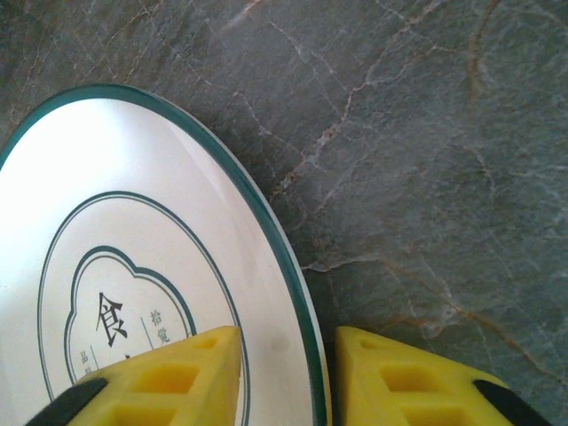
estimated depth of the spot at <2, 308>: 6.3 inches
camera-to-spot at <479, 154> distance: 3.0 inches
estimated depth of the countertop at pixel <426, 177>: 3.2 inches
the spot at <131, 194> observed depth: 4.8 inches
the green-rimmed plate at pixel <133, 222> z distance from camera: 4.8 inches
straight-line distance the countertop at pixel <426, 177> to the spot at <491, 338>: 1.5 inches
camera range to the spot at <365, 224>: 3.5 inches
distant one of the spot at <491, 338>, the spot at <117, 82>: The spot at <117, 82>
